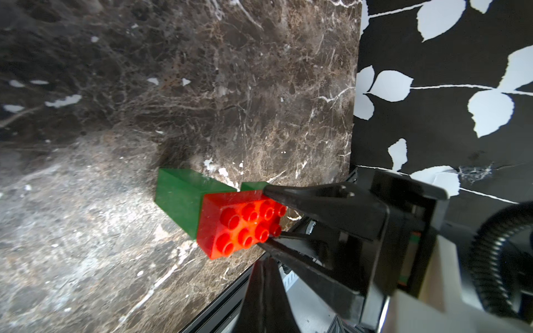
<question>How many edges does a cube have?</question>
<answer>12 edges</answer>
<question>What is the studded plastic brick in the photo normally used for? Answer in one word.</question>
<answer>Building</answer>
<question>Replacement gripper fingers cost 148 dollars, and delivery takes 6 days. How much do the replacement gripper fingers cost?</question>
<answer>148 dollars</answer>
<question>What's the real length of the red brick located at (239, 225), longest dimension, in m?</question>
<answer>0.056 meters.</answer>
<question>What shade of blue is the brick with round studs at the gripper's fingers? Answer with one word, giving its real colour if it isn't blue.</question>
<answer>Red</answer>
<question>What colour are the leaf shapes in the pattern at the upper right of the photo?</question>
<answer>White or pale grey</answer>
